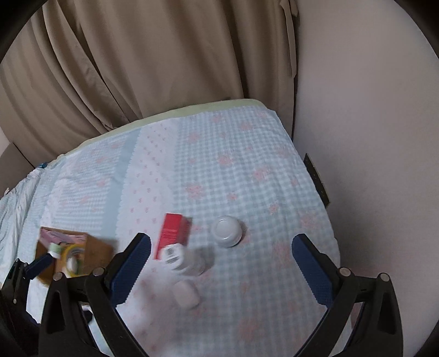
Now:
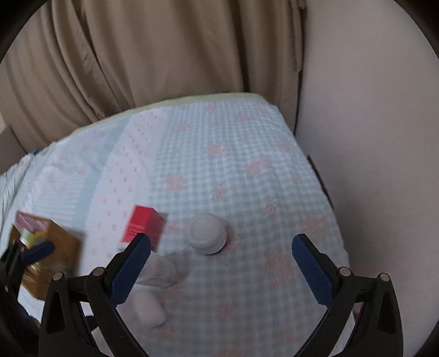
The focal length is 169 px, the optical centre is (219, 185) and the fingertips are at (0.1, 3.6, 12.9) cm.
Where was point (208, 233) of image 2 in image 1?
[228, 231]
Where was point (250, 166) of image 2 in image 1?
[255, 173]
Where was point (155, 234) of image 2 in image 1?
[184, 234]
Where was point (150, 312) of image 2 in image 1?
[187, 296]
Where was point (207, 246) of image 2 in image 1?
[228, 241]
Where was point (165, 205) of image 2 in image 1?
[189, 211]
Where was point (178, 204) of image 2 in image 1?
[200, 209]
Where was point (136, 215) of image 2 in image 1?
[167, 221]
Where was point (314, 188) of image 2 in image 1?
[309, 188]
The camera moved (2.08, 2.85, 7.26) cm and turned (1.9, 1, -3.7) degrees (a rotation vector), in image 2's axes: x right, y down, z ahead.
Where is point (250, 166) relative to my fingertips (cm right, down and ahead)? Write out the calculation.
Match in image 1: (255, 173)
Lens distortion: small
Corrected for the turn = (255, 173) rotated by (-1.9, -1, 3.7) degrees = (252, 181)
Disparity in y = 181 − 166 = 15 px
Pixels from centre = 181 − 185 = -4 px
Depth = (focal length × move down − pixels from centre × move ahead) ÷ disparity = (169 × 2.85 − (-4) × 7.26) ÷ 15 = (481.65 − (-29.04)) ÷ 15 = 510.69 ÷ 15 = 34.0 cm
Right of the camera = (x − centre x) × depth ÷ focal length = (250 − 219) × 34.0 ÷ 169 = 6.2 cm
Down from the camera = (y − centre y) × depth ÷ focal length = (166 − 185) × 34.0 ÷ 169 = -3.8 cm
Offset = (right, down, depth) − fingertips = (6.2, -3.8, 34.0) − (0.1, 3.6, 12.9) = (6.1, -7.4, 21.1) cm
Between the fingers? no
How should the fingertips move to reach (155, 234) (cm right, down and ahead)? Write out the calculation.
Match in image 1: (184, 234)
Lens distortion: too large to triangulate
Depth ≈ 25.7 cm
Right of the camera ≈ -10.6 cm
Down from the camera ≈ 8.1 cm
Offset = (right, down, depth) − fingertips = (-10.6, 8.1, 25.7) − (0.1, 3.6, 12.9) = (-10.7, 4.5, 12.8) cm
Between the fingers? no
